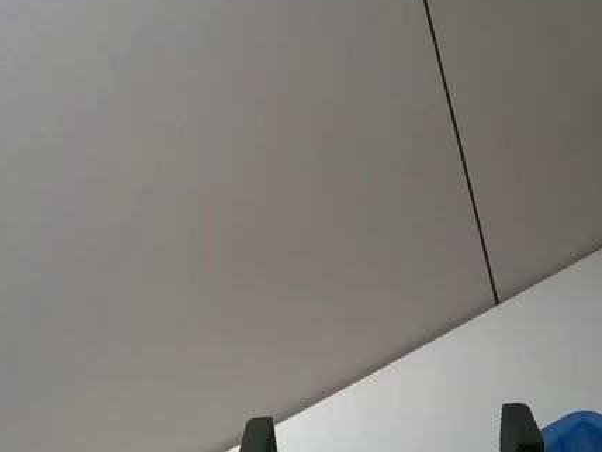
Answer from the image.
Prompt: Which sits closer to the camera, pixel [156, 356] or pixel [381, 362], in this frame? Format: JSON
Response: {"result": "pixel [156, 356]"}

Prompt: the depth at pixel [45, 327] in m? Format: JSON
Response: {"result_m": 0.473}

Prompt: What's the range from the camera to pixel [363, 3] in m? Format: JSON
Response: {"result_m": 0.532}

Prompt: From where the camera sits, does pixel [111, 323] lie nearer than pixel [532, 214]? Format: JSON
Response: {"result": true}

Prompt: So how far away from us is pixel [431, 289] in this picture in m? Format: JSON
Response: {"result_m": 0.601}

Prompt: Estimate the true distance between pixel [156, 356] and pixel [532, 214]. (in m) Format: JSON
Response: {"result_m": 0.442}

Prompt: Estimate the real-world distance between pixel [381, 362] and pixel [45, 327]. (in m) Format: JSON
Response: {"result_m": 0.325}

